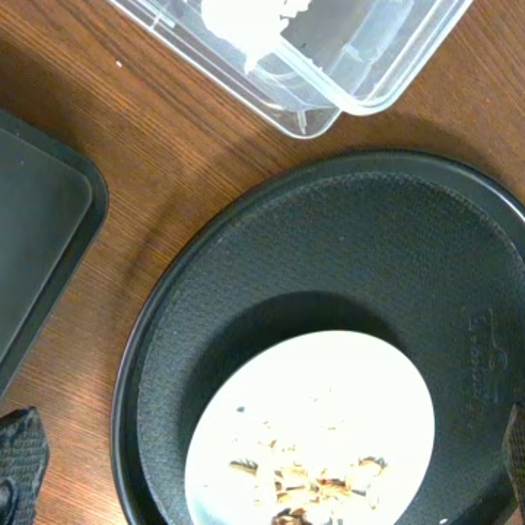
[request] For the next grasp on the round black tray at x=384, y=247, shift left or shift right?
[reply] right
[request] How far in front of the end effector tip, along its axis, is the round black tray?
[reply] 238 mm
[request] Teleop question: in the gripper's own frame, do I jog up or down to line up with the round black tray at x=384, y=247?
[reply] down
